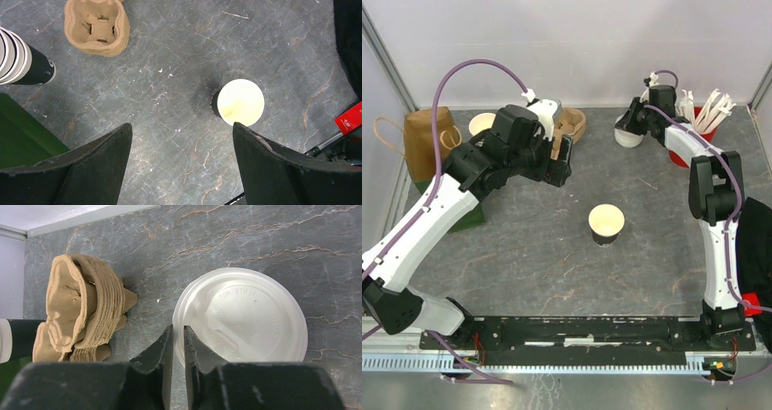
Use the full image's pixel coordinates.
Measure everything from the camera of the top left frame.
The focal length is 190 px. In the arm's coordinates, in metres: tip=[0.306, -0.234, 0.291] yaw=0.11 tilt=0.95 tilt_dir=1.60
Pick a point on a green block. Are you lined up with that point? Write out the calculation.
Green block: pixel (21, 128)
Spot straight below the gripper: (169, 118)
Gap right in the image ~ -0.274 m
Gap up in the image ~ -0.015 m
Image right, in the arm's axes = (cos(yaw), sin(yaw)) = (cos(0.11), sin(0.11)) = (0.994, 0.110)
Image up, in the arm's axes = (-sin(yaw), cos(yaw)) = (-0.110, 0.994)
Move = gap right * image right + gap up * image up = -0.274 * (0.994, 0.110) + (-0.015) * (-0.110, 0.994) = (-0.271, -0.045) m
Target = tip + move = (0.306, -0.234) + (-0.271, -0.045) = (0.035, -0.279) m
Distance to move = sqrt((-0.271)**2 + (-0.045)**2) = 0.275 m
Lined up (within 0.02 m)? 0.275 >= 0.02, so no
